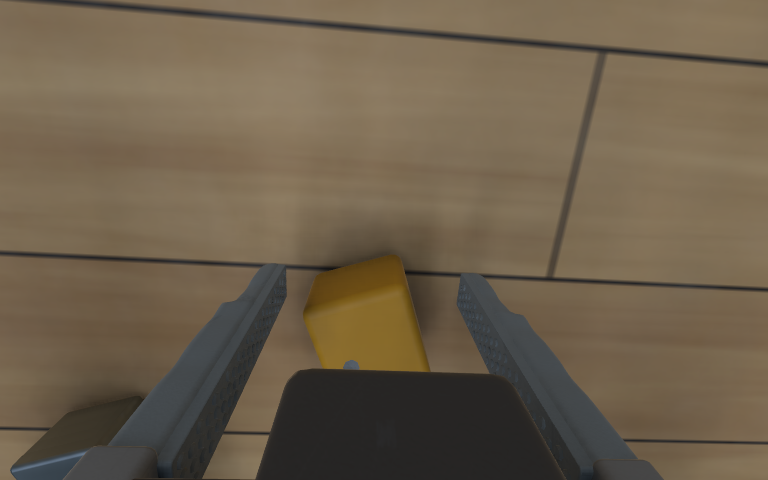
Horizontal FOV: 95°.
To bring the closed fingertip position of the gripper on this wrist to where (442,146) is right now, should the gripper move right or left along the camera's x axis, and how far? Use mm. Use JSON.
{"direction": "right", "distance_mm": 35}

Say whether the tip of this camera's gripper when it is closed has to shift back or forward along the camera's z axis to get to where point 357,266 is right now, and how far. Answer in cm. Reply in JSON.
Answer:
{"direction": "forward", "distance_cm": 2.2}

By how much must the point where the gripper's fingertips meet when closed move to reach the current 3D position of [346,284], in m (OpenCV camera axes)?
(-0.013, 0.000, 0.004)

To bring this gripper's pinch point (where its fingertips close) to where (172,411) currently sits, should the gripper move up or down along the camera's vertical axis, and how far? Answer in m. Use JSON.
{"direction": "down", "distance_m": 0.017}

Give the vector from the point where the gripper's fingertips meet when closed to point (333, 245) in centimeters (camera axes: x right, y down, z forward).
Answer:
(-2.3, -1.8, 2.7)

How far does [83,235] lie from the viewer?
18.7 cm

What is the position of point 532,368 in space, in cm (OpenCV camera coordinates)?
(4.3, 3.7, 10.2)

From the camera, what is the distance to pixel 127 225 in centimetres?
18.6

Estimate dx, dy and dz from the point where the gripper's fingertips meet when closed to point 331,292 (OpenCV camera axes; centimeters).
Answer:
(-2.0, 0.4, 0.0)

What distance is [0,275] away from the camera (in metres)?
0.192

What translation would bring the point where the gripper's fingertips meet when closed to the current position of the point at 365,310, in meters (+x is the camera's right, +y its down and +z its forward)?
(-0.003, 0.010, -0.010)

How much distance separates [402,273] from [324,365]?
0.057 m

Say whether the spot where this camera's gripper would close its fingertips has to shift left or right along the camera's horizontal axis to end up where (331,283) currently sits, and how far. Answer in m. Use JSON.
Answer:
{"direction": "left", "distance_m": 0.021}

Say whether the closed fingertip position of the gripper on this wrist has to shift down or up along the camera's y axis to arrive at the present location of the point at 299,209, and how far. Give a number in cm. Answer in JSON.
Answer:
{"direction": "up", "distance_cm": 3.7}

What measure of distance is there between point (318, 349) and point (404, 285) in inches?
1.96

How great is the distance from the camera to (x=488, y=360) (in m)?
0.126

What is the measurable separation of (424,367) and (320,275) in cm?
7.1

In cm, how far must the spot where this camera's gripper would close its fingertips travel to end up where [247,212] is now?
7.8

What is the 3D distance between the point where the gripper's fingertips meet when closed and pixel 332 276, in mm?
29

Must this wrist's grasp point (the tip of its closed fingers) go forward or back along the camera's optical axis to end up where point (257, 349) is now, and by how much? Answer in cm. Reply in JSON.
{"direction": "back", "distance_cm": 4.7}
